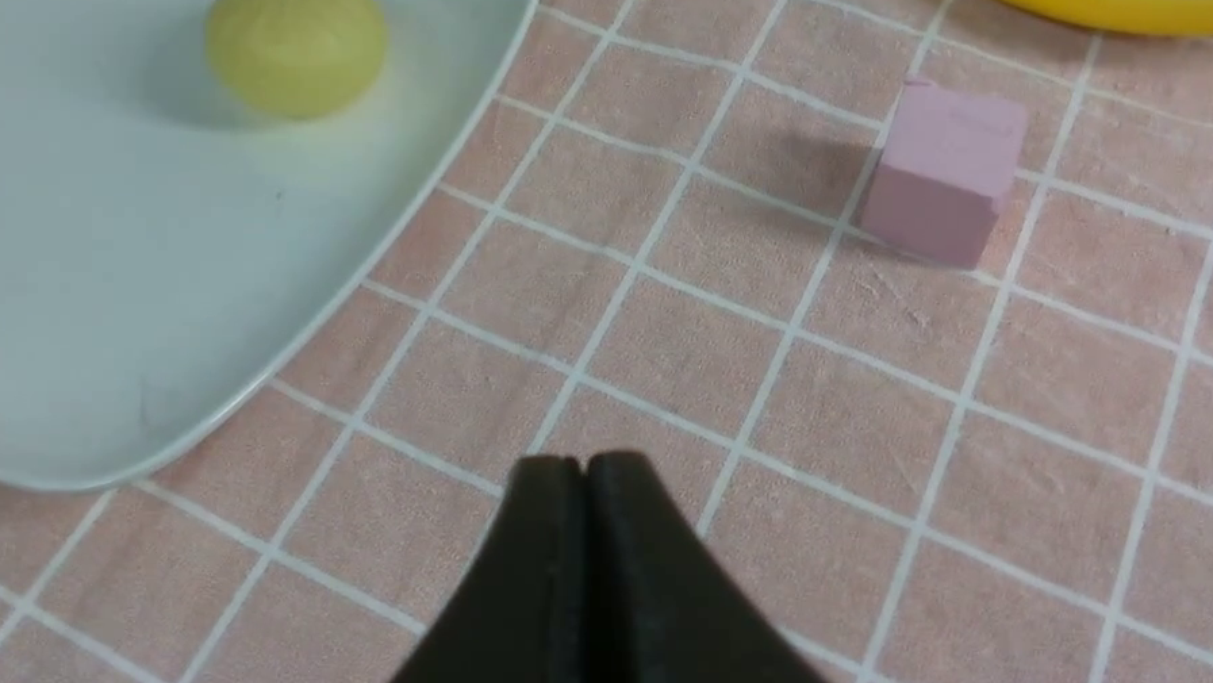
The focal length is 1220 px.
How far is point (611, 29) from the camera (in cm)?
41.5
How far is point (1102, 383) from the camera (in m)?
0.329
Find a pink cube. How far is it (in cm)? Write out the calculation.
Pixel: (956, 134)
Edge pixels: (919, 255), (970, 95)
Size in the image = sqrt((970 - 919)^2 + (255 - 95)^2) = 168 px
Actual size: about 4.7 cm
Depth = focal length * actual size / size in the image = 1220 * 4.7 / 168 = 34.1 cm
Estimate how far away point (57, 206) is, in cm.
38.2
